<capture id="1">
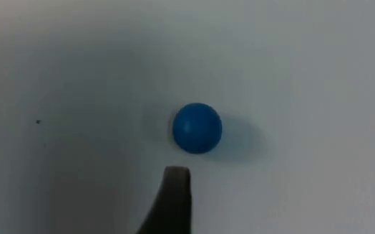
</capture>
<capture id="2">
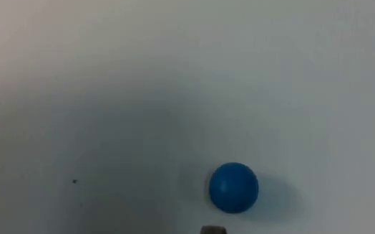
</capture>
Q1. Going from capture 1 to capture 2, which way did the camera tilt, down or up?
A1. Up

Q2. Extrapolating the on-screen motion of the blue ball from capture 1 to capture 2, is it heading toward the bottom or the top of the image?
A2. The bottom

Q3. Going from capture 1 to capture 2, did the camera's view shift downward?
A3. No

